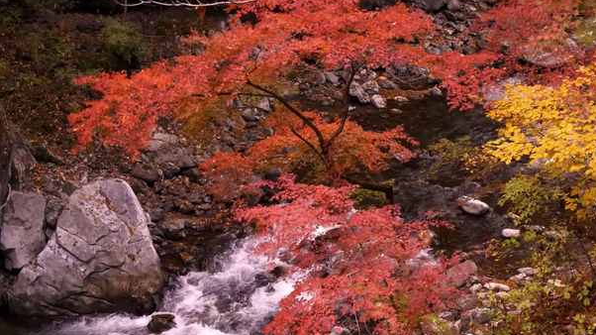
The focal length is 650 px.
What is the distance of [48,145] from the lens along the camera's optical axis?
15.0m

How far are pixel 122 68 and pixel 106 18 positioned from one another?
268cm

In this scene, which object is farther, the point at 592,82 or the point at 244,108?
the point at 244,108

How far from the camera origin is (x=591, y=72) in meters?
8.19

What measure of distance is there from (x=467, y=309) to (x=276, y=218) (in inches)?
135

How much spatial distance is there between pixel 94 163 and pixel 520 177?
962cm

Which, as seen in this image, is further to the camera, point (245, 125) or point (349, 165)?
point (245, 125)

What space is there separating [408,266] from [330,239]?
2.99ft

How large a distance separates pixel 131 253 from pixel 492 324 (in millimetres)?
6407

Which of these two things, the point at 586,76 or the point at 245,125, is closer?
the point at 586,76

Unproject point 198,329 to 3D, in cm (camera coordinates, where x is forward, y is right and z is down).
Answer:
(1070, -163, 267)

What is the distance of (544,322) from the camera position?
728cm

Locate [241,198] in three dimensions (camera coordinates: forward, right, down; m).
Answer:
(13.76, -1.19, 0.66)

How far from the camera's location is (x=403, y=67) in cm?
2017

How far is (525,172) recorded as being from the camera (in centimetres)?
1260

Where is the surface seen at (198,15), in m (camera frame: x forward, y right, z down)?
(21.21, -3.17, -4.87)

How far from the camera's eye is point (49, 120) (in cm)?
1571

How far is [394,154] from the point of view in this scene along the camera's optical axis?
46.9 ft

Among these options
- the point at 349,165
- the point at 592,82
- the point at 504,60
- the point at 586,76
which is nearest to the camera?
the point at 592,82

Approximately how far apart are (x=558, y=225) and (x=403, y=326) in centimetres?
473

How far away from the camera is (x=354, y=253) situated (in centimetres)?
670

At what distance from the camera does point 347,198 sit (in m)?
7.60

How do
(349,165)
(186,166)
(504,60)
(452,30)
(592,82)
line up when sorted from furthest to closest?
(452,30)
(504,60)
(186,166)
(349,165)
(592,82)
